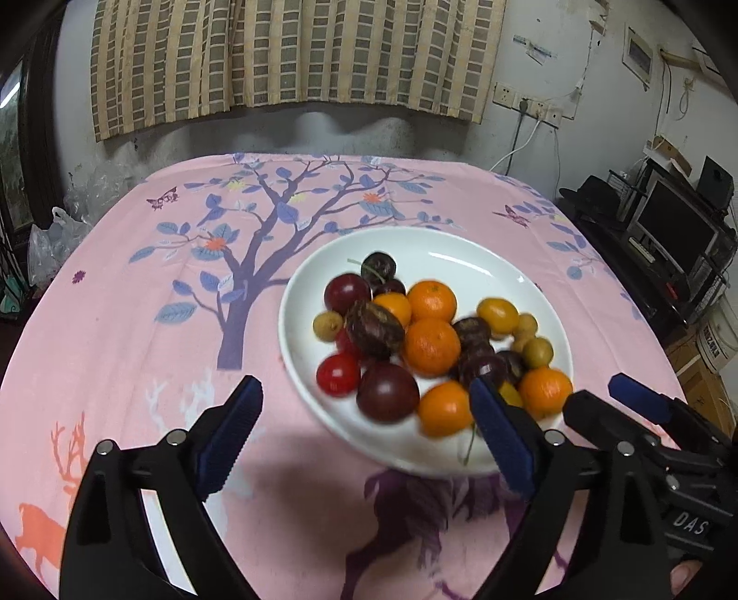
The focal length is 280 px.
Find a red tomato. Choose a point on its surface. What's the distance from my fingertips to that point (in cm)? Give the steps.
Where the fingertips would meet: pixel (364, 377), depth ≈ 13.1 cm
Red tomato: pixel (339, 374), depth ≈ 17.5 cm
Ahead = object depth − fingertip depth = 17.5 − 13.1 = 4.4 cm
Right of the fingertips ≈ -1.6 cm
Down from the fingertips ≈ 0.9 cm
Distance = √(ahead² + right² + down²) = √(4.4² + (-1.6)² + 0.9²) = 4.8 cm
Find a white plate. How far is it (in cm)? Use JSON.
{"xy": [467, 267], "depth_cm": 30.1}
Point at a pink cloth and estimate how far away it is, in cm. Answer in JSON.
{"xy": [129, 345], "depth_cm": 19.4}
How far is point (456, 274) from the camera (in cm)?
29.7
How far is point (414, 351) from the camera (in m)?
0.20
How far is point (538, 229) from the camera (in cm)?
42.3
